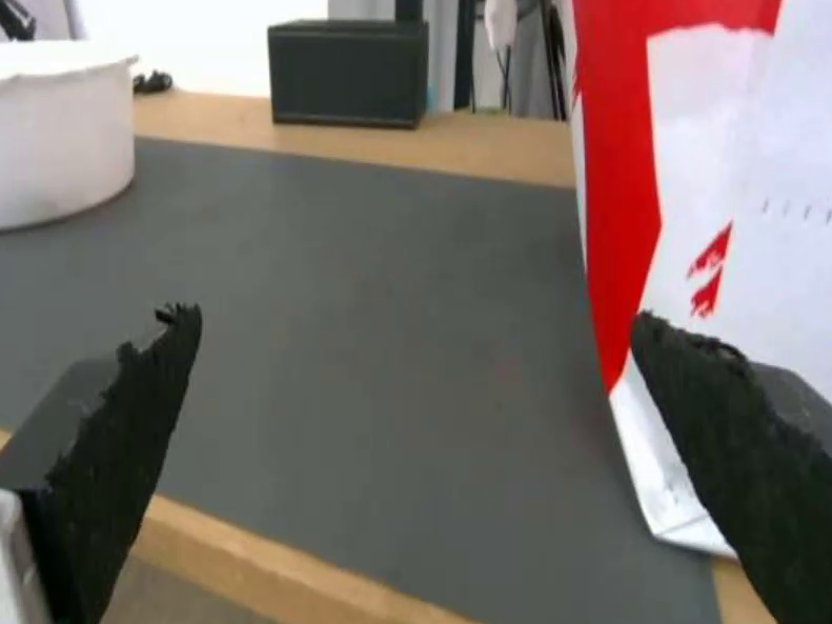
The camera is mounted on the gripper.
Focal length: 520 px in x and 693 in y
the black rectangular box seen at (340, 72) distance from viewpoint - 26.9 inches
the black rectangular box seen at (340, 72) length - 8.2 inches
